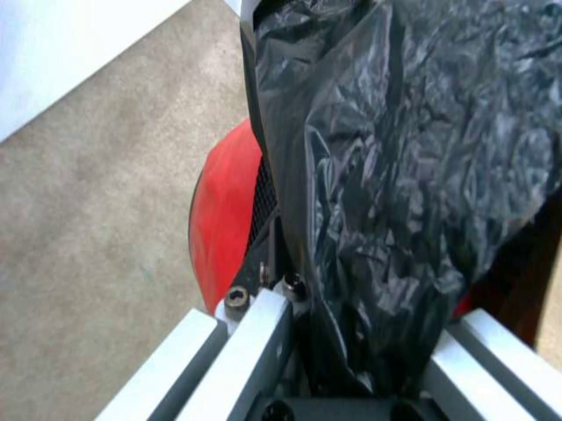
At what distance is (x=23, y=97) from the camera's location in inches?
17.08

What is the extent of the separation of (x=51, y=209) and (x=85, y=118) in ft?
0.536

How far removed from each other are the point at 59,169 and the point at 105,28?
0.724 ft

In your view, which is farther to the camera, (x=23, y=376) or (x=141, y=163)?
(x=141, y=163)

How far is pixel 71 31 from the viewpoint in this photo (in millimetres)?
460

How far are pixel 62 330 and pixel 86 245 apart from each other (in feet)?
0.345

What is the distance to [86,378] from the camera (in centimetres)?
40.7

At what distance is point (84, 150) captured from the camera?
21.00 inches

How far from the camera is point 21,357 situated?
1.226ft

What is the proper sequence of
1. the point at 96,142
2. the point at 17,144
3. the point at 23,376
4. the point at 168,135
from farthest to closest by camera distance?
the point at 168,135, the point at 96,142, the point at 17,144, the point at 23,376

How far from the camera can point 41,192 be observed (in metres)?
0.463

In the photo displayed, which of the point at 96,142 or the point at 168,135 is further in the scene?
the point at 168,135

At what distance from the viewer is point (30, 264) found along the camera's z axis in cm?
41.8

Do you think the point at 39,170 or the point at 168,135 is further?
the point at 168,135

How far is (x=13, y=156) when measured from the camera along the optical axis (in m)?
0.459

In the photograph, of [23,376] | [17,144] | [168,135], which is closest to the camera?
[23,376]

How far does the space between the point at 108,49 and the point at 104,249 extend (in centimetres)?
32.6

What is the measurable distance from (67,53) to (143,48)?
27.8 centimetres

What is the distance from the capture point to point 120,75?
651 mm

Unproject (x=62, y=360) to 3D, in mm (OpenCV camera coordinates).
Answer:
(-305, 161, 397)

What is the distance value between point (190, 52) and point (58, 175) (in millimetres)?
474

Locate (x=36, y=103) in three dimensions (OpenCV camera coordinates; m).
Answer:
(-0.398, -0.128, 0.466)

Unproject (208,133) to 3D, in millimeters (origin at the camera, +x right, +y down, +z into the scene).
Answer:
(-187, -145, 747)
